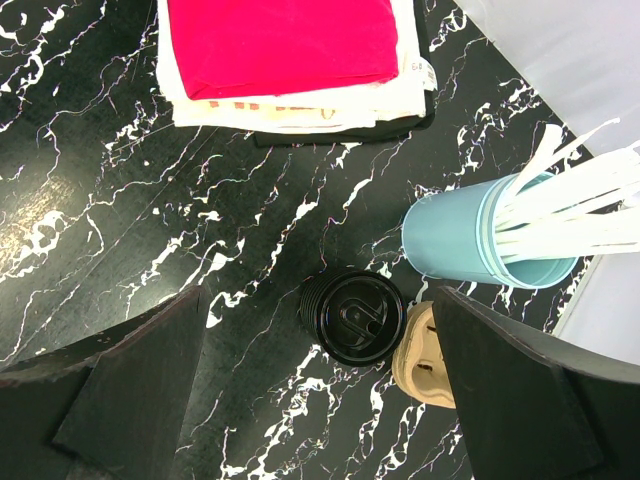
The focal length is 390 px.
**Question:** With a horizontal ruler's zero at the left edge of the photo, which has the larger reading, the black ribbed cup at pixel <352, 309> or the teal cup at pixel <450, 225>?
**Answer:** the teal cup

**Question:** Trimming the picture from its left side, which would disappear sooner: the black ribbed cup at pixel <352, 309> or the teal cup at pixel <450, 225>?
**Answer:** the black ribbed cup

